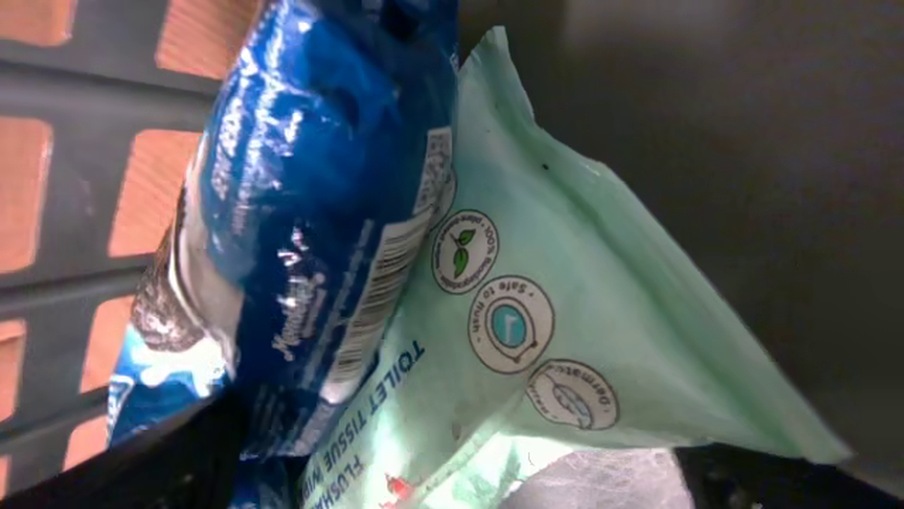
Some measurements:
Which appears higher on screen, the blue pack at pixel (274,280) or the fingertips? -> The blue pack at pixel (274,280).
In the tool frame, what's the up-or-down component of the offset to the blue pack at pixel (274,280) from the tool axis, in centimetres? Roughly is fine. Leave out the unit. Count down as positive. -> -4
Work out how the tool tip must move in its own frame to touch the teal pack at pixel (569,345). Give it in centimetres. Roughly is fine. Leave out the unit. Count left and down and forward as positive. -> -2, -3, -2
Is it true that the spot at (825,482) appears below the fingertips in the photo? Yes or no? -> Yes.
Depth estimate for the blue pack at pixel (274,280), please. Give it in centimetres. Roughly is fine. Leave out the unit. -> 7
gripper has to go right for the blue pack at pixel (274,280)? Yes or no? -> No.
